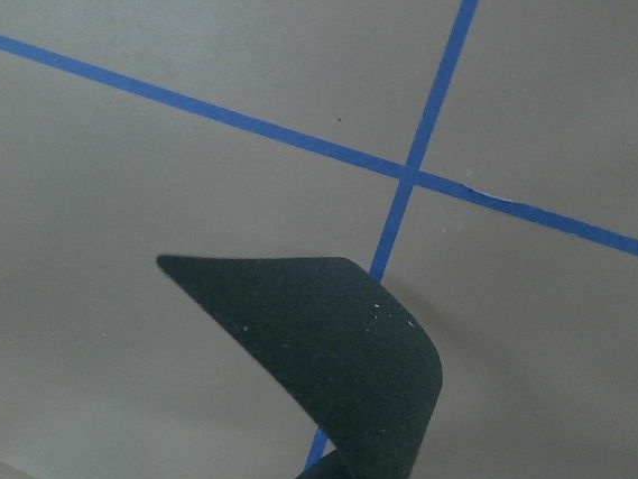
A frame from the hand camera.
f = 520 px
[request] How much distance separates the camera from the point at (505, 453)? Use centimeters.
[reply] approx. 36.1 centimeters
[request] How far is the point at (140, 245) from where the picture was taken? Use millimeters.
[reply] approx. 386 millimeters
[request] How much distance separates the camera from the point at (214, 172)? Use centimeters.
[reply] approx. 36.9 centimeters
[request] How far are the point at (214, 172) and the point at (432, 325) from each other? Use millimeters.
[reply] approx. 187 millimeters
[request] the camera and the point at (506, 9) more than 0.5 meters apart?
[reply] no
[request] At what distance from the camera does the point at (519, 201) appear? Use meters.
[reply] approx. 0.337 meters
